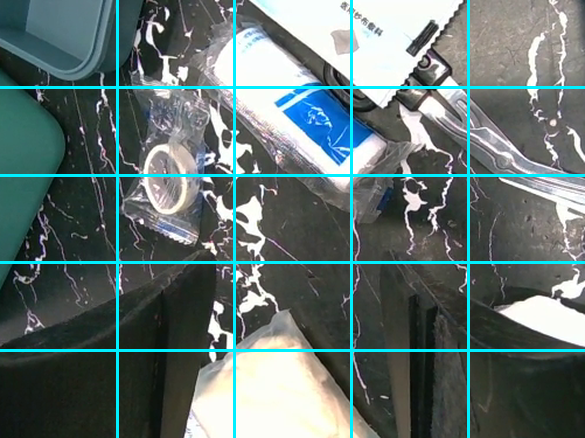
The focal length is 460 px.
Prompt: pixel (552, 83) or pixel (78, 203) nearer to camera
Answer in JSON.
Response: {"estimate": "pixel (552, 83)"}

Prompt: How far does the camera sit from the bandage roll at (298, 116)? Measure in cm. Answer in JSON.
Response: {"estimate_cm": 19.6}

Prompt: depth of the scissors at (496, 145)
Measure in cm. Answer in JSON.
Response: {"estimate_cm": 19.3}

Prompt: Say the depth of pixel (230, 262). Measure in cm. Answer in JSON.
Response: {"estimate_cm": 26.3}

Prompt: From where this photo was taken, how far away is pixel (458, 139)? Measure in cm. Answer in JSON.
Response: {"estimate_cm": 19.7}

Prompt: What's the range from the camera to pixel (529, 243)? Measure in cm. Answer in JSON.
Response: {"estimate_cm": 20.1}

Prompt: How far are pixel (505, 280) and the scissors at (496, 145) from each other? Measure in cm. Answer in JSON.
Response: {"estimate_cm": 6.4}

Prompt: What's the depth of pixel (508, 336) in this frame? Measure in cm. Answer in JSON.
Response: {"estimate_cm": 7.4}

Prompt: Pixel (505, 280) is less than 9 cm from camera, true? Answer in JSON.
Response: {"estimate": false}

